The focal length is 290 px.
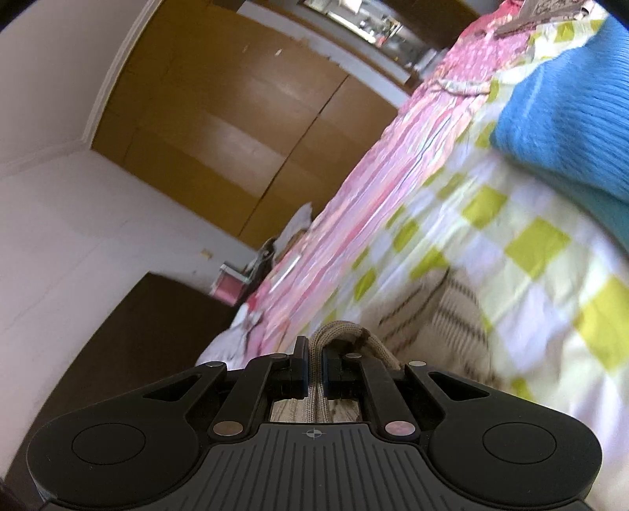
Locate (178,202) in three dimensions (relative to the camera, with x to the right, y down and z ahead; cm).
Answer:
(-123.4, -62.6, 238.6)

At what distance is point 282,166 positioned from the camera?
221.8cm

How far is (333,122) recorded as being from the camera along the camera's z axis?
6.666ft

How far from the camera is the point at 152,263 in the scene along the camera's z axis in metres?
1.715

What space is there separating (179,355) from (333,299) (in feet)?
3.245

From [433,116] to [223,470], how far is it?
2.744ft

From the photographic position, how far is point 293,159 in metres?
2.185

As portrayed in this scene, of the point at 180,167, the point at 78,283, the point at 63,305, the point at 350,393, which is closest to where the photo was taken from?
the point at 350,393

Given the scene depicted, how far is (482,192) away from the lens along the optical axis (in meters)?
0.331

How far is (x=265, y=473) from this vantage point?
0.145 feet

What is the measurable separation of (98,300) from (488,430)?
5.582ft

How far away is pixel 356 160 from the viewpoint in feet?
7.112

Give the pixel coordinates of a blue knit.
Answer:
(566, 113)

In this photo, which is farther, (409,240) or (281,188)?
(281,188)

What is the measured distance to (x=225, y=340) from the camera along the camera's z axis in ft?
3.335

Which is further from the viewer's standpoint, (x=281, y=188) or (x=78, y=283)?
(x=281, y=188)

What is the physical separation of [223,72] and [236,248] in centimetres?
150.2

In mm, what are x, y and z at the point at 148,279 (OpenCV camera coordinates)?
(-976, 41, 1519)
